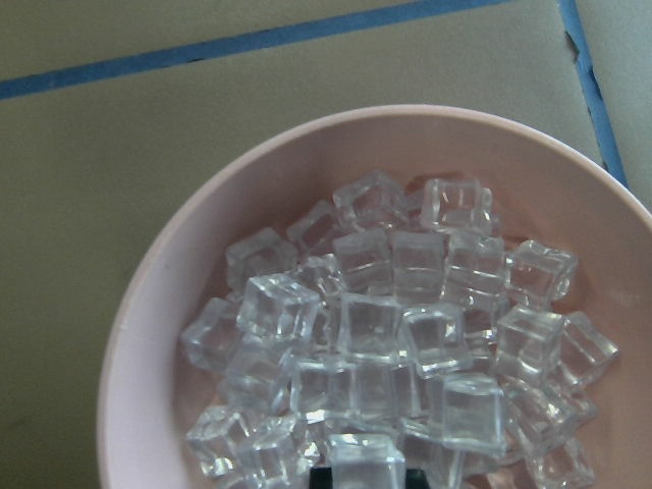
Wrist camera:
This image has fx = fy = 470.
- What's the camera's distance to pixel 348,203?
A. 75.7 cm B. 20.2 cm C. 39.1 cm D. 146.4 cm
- B
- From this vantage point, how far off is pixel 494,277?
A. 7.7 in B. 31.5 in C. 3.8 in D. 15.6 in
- A
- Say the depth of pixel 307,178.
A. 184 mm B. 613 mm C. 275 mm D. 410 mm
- A
